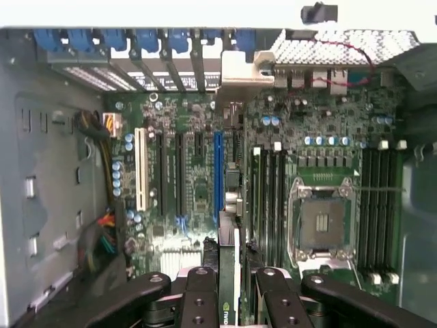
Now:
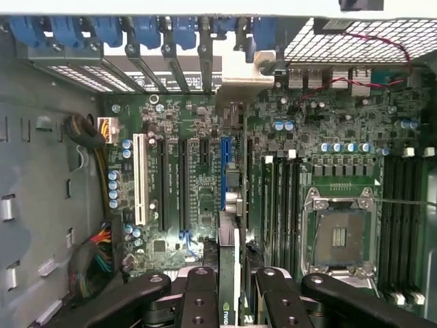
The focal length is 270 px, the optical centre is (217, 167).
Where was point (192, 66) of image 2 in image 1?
[186, 67]
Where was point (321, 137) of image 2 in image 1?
[305, 132]
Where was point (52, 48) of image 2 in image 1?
[67, 53]
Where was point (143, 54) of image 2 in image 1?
[144, 57]
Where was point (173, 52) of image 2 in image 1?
[169, 56]
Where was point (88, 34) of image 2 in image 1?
[98, 41]
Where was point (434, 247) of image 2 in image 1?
[409, 231]
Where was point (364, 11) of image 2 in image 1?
[323, 23]
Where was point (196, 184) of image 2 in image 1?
[191, 174]
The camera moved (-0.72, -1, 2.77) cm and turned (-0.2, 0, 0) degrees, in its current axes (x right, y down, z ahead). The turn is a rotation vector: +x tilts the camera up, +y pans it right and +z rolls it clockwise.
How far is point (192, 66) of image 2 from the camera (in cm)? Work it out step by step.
Same point in image 1: (186, 67)
Lens distortion: small
Without the rotation = (186, 67) rotated by (0.2, 0, 0) degrees = (186, 66)
Parallax in x = 186 - 192 = -6 px, too small to triangulate
Depth by eye: about 17.2 cm
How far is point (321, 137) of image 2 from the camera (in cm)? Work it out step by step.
Same point in image 1: (305, 132)
Lens distortion: small
Without the rotation = (305, 132) rotated by (0.2, 0, 0) degrees = (305, 131)
Parallax in x = 305 - 321 = -16 px
Pixels from centre = 305 - 217 = 88 px
Depth = (focal length * move right - pixels from centre * move ahead) / parallax = (270 * (-0.72) - 88 * 2.77) / (-16) = (-194.4 - 243.76) / (-16) = -438.16 / (-16) = 27.4 cm
